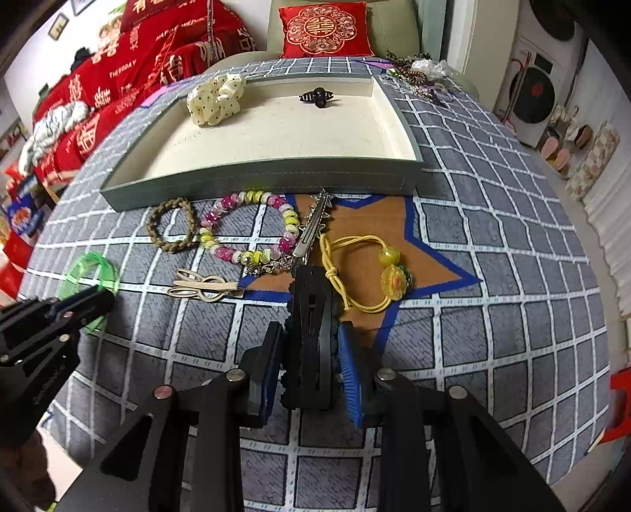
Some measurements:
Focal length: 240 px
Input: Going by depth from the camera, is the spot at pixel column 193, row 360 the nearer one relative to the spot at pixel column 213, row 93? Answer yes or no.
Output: yes
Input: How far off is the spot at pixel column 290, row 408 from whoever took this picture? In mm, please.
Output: about 103 millimeters
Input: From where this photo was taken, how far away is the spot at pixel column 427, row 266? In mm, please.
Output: about 144 millimeters
